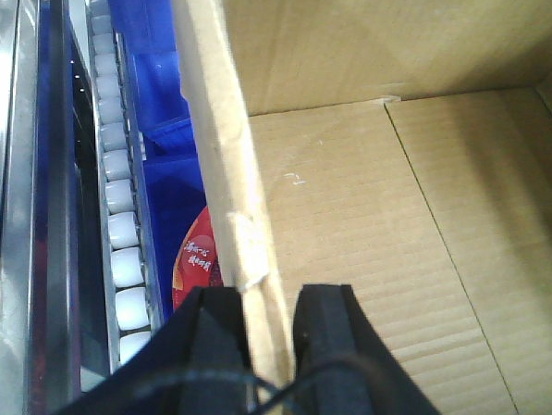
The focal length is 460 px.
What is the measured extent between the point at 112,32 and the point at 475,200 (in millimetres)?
491

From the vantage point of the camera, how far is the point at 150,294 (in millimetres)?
408

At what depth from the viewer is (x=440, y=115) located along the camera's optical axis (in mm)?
371

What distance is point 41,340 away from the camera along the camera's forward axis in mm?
362

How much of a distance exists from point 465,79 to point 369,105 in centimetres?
7.6

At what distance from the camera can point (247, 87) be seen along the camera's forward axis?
307 mm

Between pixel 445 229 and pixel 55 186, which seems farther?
pixel 55 186

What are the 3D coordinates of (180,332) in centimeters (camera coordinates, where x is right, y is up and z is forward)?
(-1.9, -2.4, 9.0)

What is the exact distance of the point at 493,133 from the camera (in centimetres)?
37.2

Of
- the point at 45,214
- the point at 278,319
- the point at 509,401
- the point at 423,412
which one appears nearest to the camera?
the point at 423,412

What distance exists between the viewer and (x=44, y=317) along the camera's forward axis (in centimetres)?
37.3

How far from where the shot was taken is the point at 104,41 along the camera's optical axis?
0.581m

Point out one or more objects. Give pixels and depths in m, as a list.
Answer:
- roller track (121,224): 0.428 m
- carton (366,262): 0.316 m

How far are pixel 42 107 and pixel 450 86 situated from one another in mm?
395

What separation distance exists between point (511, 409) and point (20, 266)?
14.82 inches

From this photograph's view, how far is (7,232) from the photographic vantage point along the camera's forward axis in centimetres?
39.2

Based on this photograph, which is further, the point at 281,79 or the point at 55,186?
the point at 55,186

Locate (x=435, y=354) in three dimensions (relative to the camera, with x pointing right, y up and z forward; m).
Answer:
(0.103, -0.094, 0.305)
